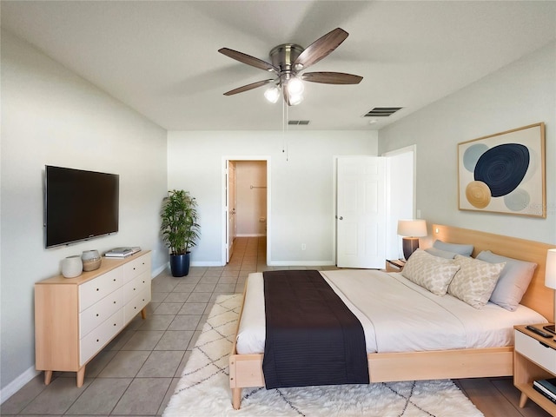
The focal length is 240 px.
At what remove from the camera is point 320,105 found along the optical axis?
333 centimetres

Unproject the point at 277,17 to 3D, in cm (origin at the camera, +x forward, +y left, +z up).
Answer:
(164, 0, 128)

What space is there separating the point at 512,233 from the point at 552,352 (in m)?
1.04

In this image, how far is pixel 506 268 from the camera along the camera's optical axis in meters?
2.00

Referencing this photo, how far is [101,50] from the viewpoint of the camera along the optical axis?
6.61 feet

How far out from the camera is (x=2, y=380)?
170 cm

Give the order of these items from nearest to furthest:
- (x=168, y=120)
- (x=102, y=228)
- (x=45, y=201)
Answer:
(x=45, y=201) < (x=102, y=228) < (x=168, y=120)

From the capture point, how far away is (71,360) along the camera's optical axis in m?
1.81

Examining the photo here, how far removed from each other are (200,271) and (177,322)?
1755mm

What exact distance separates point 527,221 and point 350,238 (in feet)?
8.60

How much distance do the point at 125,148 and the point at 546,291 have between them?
14.8ft

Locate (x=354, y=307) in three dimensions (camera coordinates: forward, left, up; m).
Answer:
(1.96, -0.62, -0.80)

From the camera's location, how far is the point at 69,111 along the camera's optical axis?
2.30 meters

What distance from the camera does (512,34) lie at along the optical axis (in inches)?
70.6

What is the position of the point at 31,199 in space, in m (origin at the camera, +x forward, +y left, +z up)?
(1.91, 1.92, 0.07)

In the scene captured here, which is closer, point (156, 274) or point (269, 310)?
point (269, 310)

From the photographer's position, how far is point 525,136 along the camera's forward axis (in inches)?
79.7

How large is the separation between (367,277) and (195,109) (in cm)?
313

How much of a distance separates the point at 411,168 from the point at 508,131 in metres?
2.60

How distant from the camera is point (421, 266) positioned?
242 centimetres

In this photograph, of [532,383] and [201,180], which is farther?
[201,180]

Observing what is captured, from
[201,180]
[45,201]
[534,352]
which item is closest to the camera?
[534,352]

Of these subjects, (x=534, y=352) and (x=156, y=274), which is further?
(x=156, y=274)
